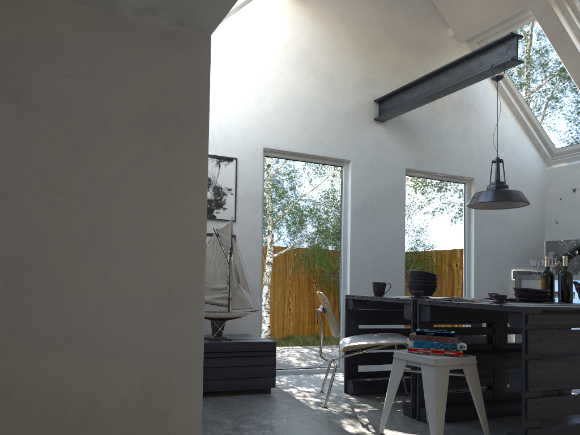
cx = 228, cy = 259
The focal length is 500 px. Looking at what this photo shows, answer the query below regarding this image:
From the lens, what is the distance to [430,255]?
5.44 meters

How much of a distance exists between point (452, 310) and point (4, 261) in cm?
271

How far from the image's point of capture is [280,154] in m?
4.76

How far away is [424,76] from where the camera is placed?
4470 millimetres

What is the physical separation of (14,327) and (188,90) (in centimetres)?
139

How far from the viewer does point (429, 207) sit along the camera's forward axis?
5456mm

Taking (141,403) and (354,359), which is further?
(354,359)

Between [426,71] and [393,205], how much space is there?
61.9 inches

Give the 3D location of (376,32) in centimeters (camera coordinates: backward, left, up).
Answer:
(-516, -156, 237)

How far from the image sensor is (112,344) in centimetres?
230

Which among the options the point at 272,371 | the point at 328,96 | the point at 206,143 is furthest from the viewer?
the point at 328,96

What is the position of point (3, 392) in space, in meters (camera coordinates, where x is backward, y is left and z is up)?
(-2.12, 0.97, -0.57)

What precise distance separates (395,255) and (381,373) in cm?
151

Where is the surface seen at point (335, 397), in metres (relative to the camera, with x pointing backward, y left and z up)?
(-3.82, -0.81, -1.06)

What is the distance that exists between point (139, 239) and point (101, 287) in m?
0.29

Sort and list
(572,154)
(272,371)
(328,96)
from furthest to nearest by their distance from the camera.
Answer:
(572,154) > (328,96) > (272,371)

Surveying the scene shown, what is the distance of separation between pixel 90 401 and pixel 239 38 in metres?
3.62

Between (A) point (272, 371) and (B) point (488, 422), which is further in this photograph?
(A) point (272, 371)

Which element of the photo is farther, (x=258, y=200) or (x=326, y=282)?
(x=326, y=282)

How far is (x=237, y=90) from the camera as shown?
454 centimetres

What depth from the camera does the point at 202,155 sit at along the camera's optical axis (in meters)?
2.49

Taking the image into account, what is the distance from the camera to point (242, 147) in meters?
4.54

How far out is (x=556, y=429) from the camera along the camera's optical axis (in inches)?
103
